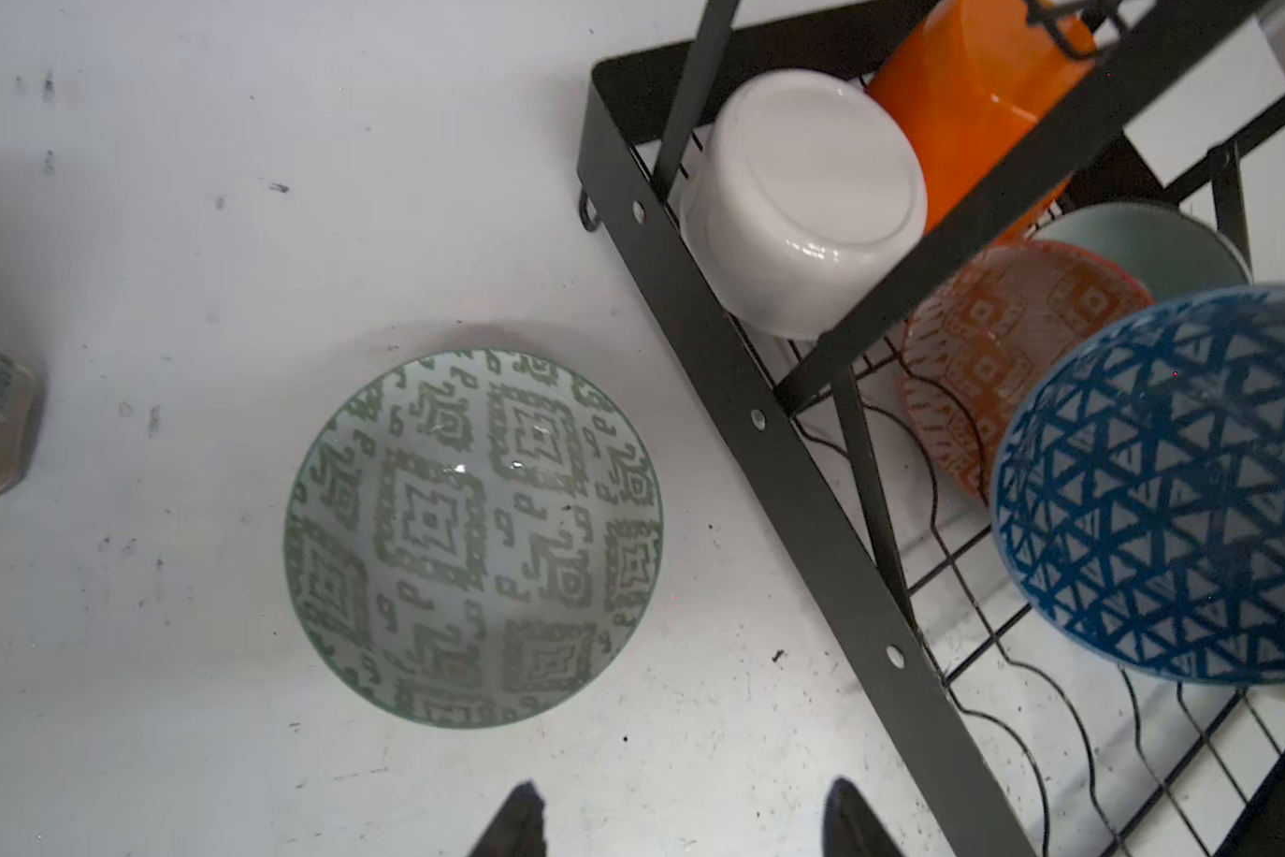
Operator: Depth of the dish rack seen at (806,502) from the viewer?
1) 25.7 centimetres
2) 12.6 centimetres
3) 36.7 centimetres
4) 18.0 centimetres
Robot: 1) 25.7 centimetres
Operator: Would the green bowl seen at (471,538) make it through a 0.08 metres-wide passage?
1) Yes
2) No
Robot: 2) No
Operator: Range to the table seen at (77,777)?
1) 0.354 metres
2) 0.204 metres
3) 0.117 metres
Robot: 2) 0.204 metres
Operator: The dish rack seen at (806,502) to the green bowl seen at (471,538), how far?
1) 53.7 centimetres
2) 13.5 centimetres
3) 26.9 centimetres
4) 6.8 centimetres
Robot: 2) 13.5 centimetres
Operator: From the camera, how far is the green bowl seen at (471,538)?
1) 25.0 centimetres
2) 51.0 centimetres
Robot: 1) 25.0 centimetres
